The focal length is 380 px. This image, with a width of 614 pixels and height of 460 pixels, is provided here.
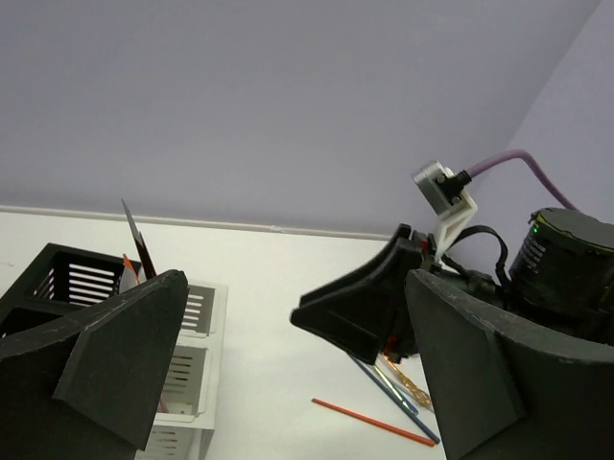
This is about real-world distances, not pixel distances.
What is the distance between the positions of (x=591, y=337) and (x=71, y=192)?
2.596 ft

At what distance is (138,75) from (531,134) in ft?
2.878

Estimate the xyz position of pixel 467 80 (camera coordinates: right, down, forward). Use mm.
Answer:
(343, -336, 810)

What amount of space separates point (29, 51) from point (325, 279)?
613mm

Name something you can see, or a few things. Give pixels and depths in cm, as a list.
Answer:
- red stick (375,424): 53.1 cm
- blue stick (403,399): 58.2 cm

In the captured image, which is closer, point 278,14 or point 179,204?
point 278,14

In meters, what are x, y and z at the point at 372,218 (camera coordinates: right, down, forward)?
(0.166, -0.044, 0.994)

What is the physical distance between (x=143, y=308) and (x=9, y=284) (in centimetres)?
55.3

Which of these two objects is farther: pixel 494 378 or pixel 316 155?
pixel 316 155

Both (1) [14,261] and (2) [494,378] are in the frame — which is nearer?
(2) [494,378]

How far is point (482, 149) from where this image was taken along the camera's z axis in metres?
0.950

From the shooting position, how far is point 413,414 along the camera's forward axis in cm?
56.4

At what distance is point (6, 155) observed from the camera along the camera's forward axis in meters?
0.621

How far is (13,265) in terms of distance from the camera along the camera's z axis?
0.546 meters

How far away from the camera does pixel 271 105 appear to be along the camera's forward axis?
0.713 m

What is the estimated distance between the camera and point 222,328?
41.3cm

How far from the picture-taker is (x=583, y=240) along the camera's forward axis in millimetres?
226

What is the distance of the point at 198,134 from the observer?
70.4 cm
